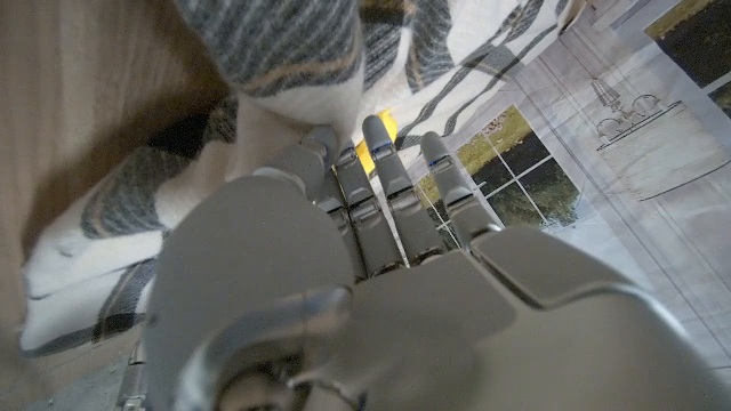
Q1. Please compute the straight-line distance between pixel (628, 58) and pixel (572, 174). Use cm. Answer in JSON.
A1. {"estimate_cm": 18.6}

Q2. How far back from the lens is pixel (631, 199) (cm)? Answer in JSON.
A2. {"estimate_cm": 45.7}

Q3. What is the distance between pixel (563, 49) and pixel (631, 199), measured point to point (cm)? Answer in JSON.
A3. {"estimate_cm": 27.9}

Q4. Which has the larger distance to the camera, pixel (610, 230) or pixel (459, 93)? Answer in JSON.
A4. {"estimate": "pixel (610, 230)"}

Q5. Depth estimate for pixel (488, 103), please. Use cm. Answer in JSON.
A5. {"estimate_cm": 56.2}

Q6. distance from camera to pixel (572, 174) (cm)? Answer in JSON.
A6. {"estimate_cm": 50.0}

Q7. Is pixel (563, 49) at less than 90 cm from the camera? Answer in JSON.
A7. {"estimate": true}

